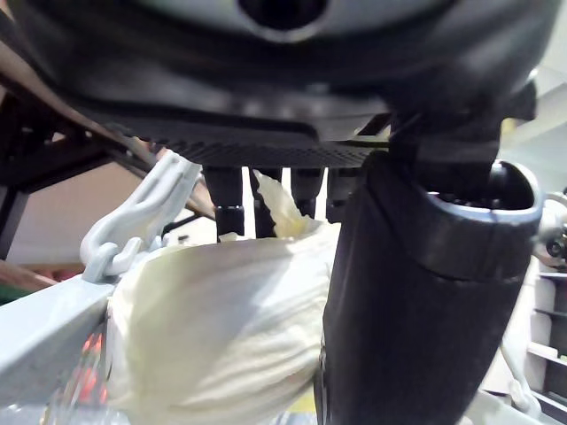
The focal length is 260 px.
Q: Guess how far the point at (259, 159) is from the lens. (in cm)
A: Approx. 8.4 centimetres.
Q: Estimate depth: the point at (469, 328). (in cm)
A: Approx. 5.2 centimetres.
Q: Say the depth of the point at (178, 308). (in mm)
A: Approx. 94 millimetres.
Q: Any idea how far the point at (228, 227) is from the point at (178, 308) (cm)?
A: Approx. 4.4 centimetres.
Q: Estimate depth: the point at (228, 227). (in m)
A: Approx. 0.127 metres.
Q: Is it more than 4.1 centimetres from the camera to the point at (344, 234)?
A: Yes.
